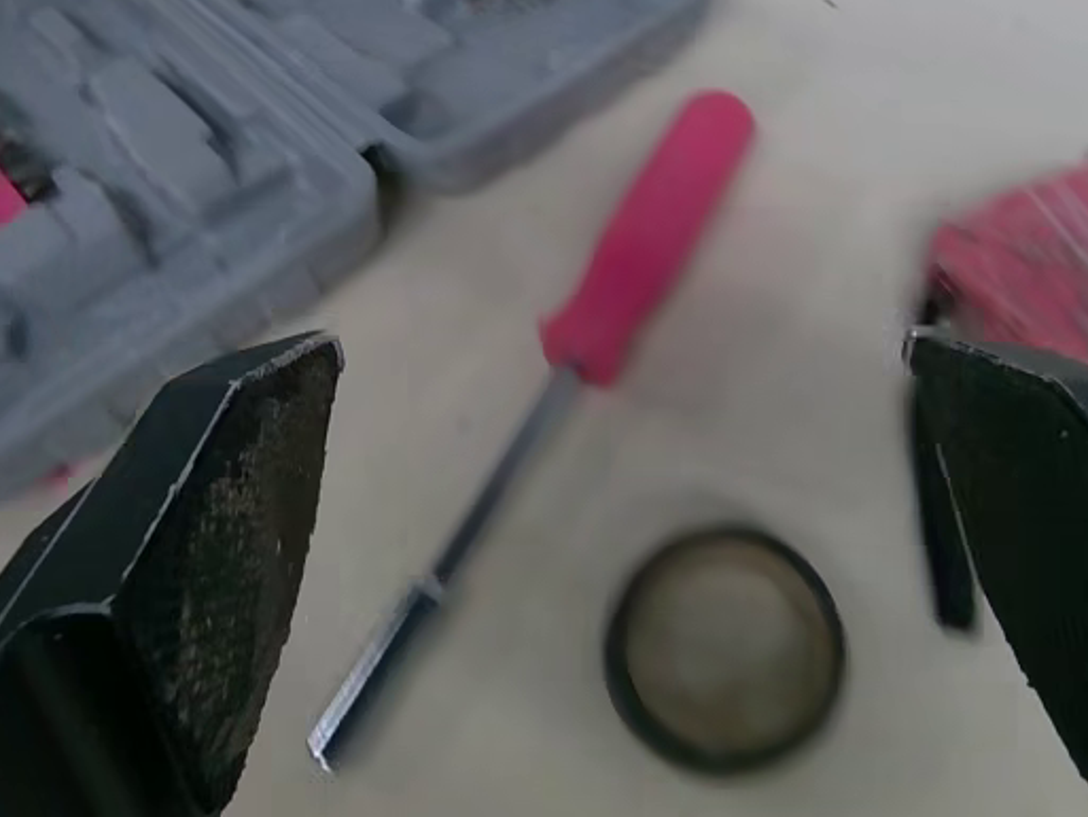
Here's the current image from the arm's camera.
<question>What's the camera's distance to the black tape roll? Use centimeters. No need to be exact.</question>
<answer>16</answer>
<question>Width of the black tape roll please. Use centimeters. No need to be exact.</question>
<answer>5</answer>
